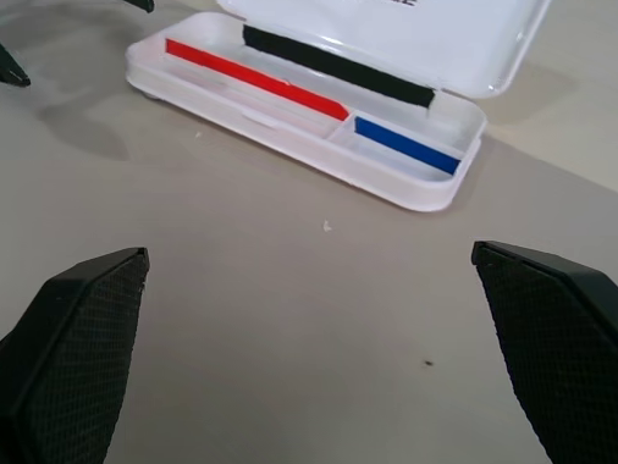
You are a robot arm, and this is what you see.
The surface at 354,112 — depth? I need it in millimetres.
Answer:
292 millimetres from the camera.
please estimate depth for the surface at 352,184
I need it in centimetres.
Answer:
26.1 centimetres from the camera.
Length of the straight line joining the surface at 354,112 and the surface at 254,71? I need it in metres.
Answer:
approx 0.075 metres
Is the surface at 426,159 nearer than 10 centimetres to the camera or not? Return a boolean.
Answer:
False
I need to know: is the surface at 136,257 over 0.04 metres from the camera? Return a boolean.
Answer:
True
